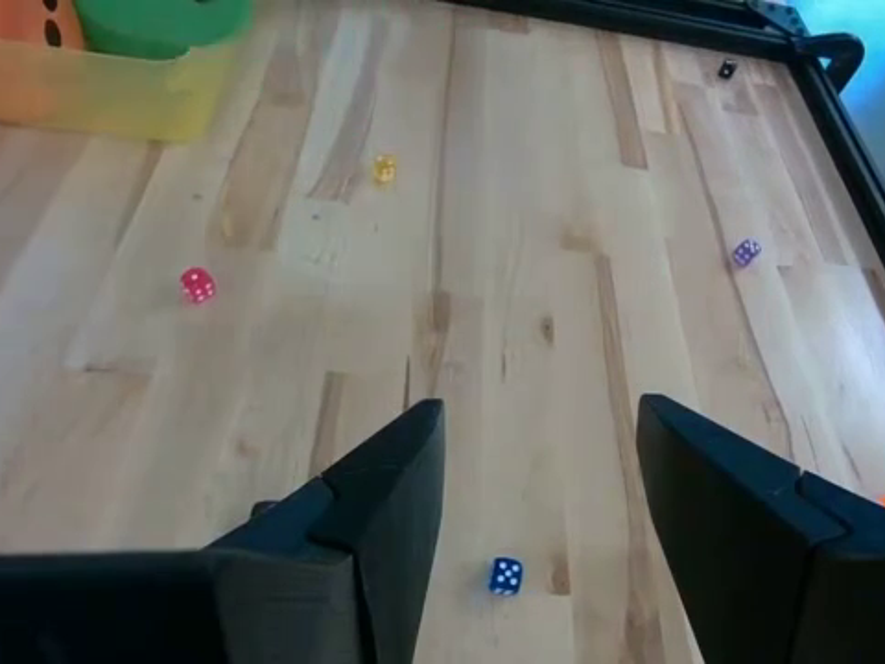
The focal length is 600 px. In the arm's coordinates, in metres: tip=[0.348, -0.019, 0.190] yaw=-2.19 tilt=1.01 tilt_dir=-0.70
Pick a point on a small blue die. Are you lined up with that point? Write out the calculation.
Small blue die: pixel (506, 581)
Going straight down, the gripper lands at: (458, 634)
Error right in the image ≈ 0.021 m
Error up in the image ≈ 0.021 m
Image right, in the arm's axes = (cos(yaw), sin(yaw)) = (cos(-2.19), sin(-2.19)) = (-0.580, -0.814)
Image up, in the arm's axes = (-sin(yaw), cos(yaw)) = (0.814, -0.580)
Move = error right × image right + error up × image up = 0.021 × (-0.580, -0.814) + 0.021 × (0.814, -0.580) = (0.005, -0.029) m
Target = tip + move = (0.348, -0.019) + (0.005, -0.029) = (0.353, -0.048) m
Length of the move = √(0.005² + (-0.029)²) = 0.029 m
Lined up (within 0.02 m)? 0.029 ≥ 0.02, so no
